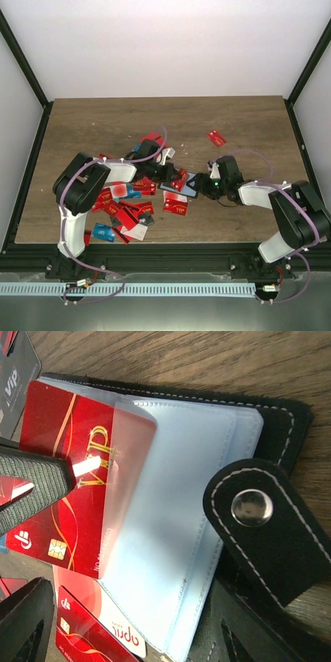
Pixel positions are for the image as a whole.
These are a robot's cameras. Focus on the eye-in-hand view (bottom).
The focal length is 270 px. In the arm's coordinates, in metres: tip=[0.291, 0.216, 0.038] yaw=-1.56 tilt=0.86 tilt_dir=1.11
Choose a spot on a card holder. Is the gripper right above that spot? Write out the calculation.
Card holder: at (284, 421)
Where the gripper would land: (158, 582)
Offset right in the picture ≈ 0.040 m
Offset up in the picture ≈ 0.057 m
Picture right, in the arm's axes = (cos(yaw), sin(yaw)) = (cos(-1.56), sin(-1.56)) = (0.011, -1.000)
Picture up, in the arm's axes = (-sin(yaw), cos(yaw)) = (1.000, 0.011)
Move = offset right · picture right + offset up · picture up = 0.040 · (0.011, -1.000) + 0.057 · (1.000, 0.011) = (0.057, -0.039) m
Goal = tip + move = (0.291, 0.216) + (0.057, -0.039) = (0.348, 0.177) m
Distance to move = √(0.057² + (-0.039)²) = 0.069 m
Lined up (within 0.02 m)? 0.069 ≥ 0.02, so no
